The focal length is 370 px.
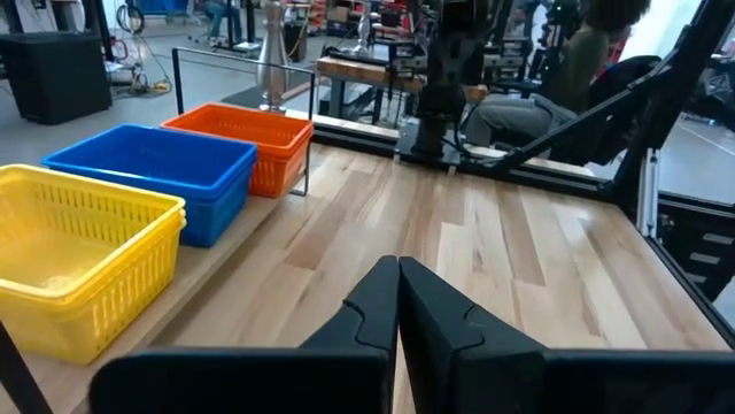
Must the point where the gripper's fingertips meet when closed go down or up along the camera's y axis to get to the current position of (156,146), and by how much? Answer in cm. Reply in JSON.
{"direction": "up", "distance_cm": 8.9}

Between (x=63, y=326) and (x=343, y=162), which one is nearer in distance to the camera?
(x=63, y=326)

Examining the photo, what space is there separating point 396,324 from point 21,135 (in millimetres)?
3436

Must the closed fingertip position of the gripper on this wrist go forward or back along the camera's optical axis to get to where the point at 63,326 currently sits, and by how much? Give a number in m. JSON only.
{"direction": "forward", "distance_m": 0.100}

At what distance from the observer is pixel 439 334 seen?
0.065 metres

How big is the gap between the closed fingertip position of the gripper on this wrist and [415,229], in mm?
419

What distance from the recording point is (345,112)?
6.685ft

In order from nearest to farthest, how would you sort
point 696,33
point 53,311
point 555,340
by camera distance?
point 53,311
point 555,340
point 696,33

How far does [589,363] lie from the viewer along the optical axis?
0.114ft

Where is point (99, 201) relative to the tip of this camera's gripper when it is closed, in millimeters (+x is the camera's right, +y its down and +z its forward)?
(-227, -26, 186)

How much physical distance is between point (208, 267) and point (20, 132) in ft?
10.525

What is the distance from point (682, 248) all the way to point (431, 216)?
52.0 centimetres

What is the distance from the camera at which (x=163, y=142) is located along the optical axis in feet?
1.325

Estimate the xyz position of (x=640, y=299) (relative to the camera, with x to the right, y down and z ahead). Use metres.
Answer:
(0.330, 0.109, 0.449)

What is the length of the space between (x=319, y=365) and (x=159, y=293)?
1.025 feet

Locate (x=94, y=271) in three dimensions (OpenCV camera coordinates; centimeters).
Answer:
(-15.8, 3.5, 21.2)

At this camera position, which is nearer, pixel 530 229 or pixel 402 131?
pixel 530 229

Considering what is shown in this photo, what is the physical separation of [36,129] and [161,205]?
3.271 m

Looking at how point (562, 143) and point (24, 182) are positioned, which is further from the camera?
point (562, 143)

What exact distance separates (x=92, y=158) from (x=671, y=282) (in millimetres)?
700

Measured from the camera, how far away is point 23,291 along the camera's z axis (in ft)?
0.638

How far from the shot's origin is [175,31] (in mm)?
5047

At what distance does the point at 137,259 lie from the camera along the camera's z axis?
24.8 centimetres

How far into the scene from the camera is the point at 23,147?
2.348 metres

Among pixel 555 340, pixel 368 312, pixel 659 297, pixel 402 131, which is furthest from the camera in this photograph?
pixel 402 131

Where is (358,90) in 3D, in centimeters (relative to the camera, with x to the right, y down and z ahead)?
(-6.4, -68.5, 212.5)

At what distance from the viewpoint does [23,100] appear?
2.678 meters
